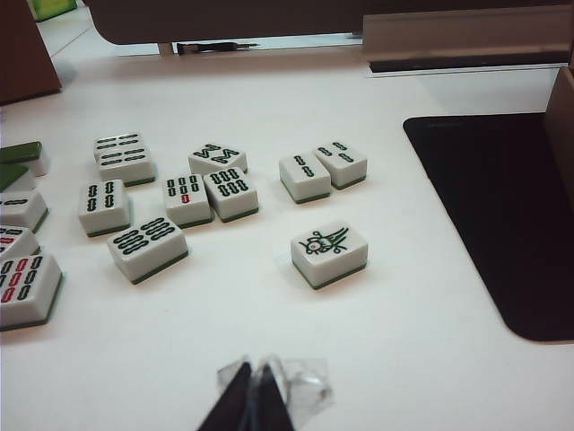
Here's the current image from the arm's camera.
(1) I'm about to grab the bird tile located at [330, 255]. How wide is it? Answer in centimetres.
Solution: That'd be about 4.8 centimetres.
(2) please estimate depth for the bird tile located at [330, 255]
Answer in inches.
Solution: Looks like 10.2 inches.
